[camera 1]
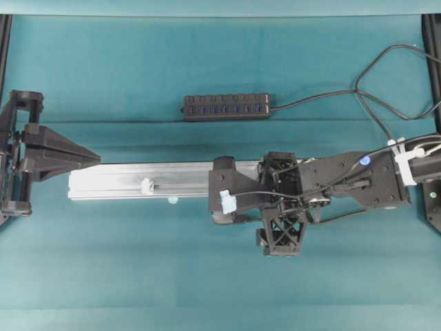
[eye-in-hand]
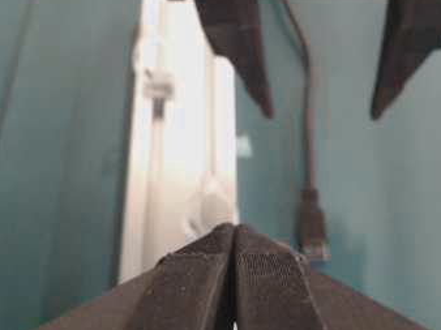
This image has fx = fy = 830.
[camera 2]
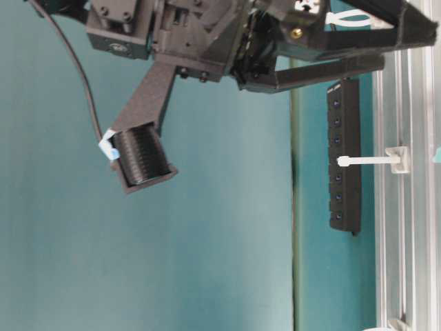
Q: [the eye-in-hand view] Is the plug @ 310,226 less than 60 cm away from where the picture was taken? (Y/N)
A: Y
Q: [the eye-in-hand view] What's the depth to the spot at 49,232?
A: About 46.7 cm.
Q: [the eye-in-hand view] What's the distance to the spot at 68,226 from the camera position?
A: It's 47.0 cm away.
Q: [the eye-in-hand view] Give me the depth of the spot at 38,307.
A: Around 43.4 cm.
